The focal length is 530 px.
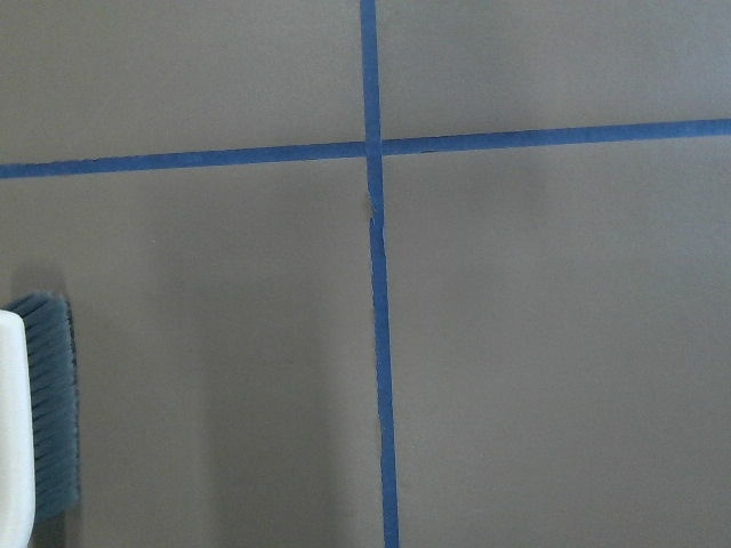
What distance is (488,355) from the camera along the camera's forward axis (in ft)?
1.13

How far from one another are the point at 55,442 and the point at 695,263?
440 millimetres

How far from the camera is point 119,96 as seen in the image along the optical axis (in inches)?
13.93

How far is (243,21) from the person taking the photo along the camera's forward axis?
13.63 inches

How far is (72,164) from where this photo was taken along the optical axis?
14.10 inches

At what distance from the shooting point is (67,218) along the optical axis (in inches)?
14.17

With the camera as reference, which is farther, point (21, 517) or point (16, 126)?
point (16, 126)

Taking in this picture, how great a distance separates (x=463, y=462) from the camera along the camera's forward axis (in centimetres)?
34.9

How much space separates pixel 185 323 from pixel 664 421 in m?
0.32

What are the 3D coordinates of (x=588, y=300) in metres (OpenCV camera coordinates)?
(0.143, 0.018, 0.340)

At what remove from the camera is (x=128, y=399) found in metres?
0.36

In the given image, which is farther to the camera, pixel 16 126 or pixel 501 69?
pixel 16 126

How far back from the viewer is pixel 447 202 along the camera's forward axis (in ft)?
1.12

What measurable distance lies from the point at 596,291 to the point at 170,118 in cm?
30.2

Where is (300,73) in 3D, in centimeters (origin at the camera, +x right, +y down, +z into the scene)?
(-4.3, -13.0, 34.5)

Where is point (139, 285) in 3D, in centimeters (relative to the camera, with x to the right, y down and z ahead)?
(-15.4, 0.9, 35.9)

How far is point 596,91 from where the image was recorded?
0.33 m

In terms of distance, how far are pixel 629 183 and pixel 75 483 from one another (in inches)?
16.64

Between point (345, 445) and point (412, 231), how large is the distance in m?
0.15

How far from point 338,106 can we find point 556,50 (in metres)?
0.14
